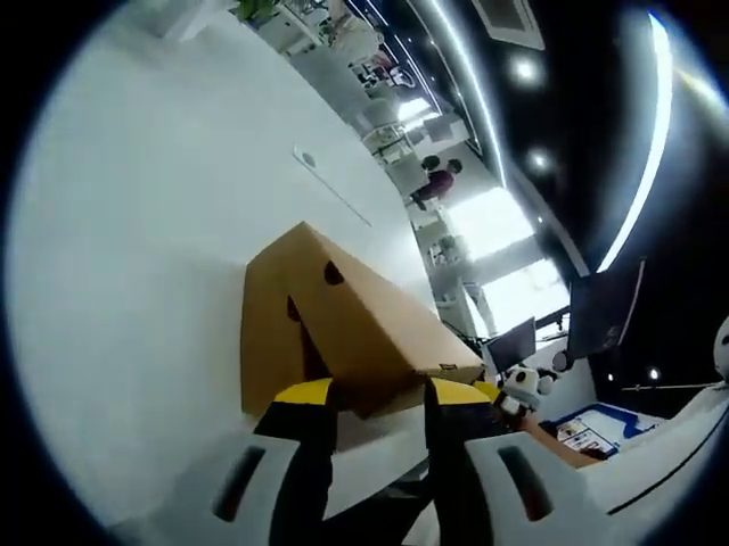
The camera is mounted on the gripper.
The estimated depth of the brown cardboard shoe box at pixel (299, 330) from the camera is 15 centimetres.
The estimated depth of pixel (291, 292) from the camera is 16 centimetres.
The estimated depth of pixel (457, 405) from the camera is 8 centimetres.
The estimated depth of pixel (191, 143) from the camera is 20 centimetres.
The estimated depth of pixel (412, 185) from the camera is 303 centimetres.
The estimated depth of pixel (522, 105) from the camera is 266 centimetres.
